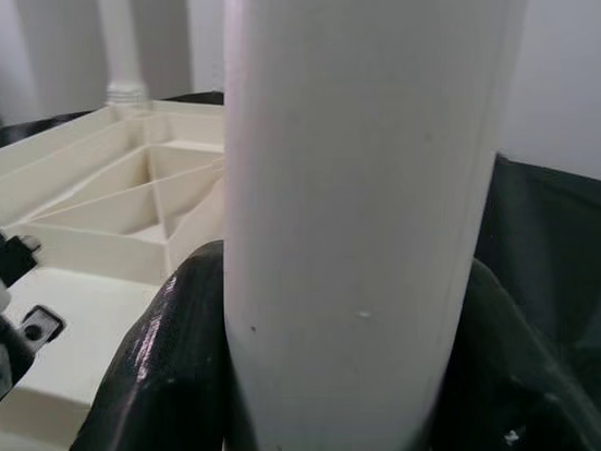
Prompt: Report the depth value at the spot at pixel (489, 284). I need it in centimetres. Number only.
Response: 6.8

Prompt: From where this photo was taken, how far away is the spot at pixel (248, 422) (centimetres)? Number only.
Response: 6.2

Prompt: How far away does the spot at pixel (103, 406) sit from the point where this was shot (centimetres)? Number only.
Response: 5.4

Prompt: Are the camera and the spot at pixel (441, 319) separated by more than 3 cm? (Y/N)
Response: Y

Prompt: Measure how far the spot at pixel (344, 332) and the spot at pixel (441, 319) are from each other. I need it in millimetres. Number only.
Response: 13

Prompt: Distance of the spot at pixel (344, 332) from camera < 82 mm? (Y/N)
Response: Y

